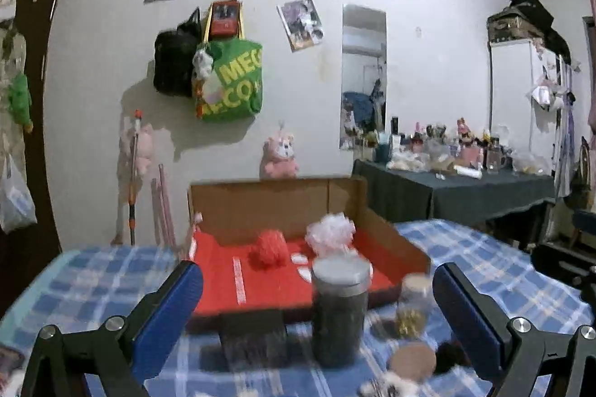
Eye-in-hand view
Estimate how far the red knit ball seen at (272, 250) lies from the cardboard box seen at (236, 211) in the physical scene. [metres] 0.127m
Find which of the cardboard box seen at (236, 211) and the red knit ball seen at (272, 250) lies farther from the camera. The cardboard box
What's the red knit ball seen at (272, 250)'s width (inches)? 2.3in
